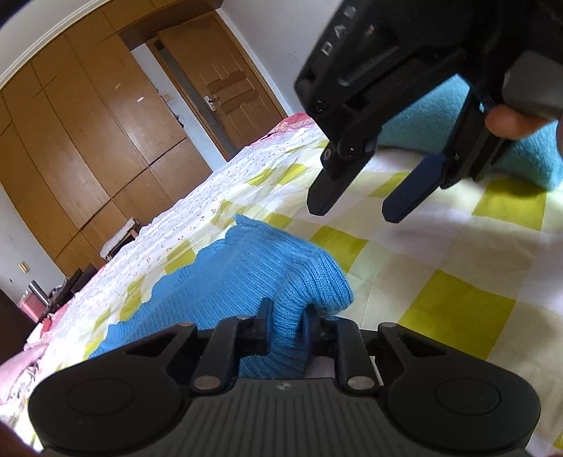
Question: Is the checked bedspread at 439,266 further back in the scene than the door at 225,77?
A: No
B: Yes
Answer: A

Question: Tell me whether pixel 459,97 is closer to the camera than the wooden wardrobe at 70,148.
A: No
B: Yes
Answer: B

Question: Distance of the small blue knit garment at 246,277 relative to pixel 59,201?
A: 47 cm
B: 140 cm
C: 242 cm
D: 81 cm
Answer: C

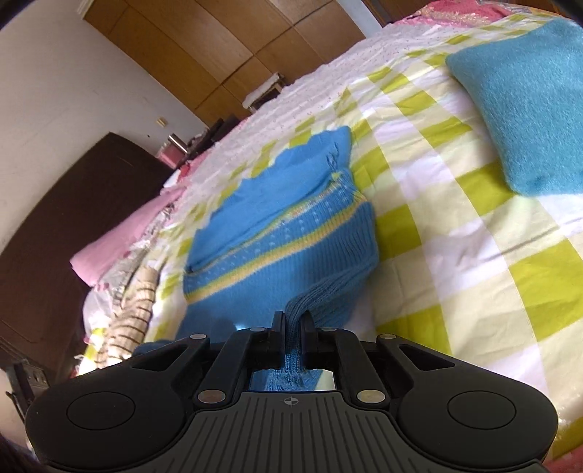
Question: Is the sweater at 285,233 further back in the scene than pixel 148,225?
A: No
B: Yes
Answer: A

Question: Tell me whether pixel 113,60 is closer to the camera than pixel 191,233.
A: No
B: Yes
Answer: A

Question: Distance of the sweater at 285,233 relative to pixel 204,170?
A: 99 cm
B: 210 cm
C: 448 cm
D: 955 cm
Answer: A

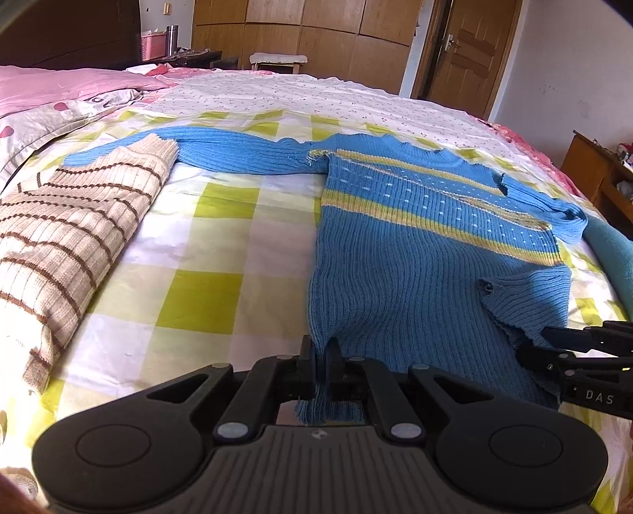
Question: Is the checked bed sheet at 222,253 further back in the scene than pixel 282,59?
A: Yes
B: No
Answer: B

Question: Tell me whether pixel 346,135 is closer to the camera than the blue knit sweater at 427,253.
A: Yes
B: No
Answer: B

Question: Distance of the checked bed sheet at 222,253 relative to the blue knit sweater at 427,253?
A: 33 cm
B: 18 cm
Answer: B

